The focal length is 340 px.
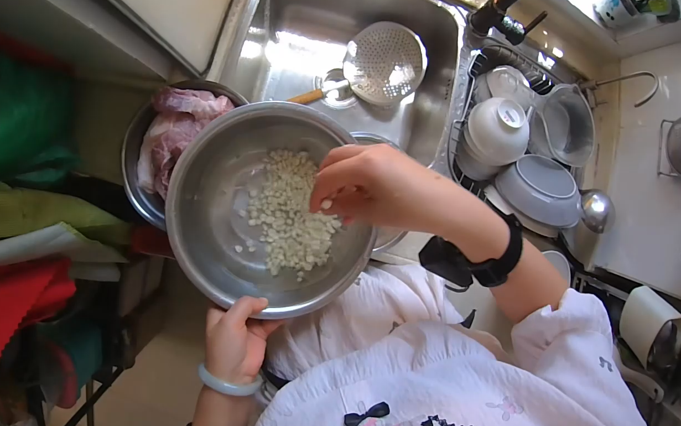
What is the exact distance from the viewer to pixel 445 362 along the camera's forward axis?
301 millimetres

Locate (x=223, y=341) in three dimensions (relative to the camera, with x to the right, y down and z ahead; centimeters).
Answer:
(-10.9, 12.6, 29.8)

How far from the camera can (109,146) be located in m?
0.470

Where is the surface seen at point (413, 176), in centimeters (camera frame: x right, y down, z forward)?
(5.8, -2.9, 26.4)

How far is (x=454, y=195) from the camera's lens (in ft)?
0.865

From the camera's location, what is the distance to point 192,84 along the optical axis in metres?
0.427

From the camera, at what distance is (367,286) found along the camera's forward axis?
1.414 ft

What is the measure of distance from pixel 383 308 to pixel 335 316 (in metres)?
0.060

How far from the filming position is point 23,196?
0.277 m

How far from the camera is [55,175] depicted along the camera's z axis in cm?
36.8

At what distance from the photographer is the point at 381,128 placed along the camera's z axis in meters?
0.741

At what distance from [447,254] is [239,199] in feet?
0.814

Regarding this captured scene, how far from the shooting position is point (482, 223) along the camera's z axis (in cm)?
26.8

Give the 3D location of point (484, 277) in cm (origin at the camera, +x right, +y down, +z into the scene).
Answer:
(13.7, 5.8, 29.3)

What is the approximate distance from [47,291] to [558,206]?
814 mm

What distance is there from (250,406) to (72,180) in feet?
1.805

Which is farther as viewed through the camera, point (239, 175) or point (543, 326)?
point (239, 175)

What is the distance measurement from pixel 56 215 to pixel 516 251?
0.543 metres

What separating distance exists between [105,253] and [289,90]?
0.502m
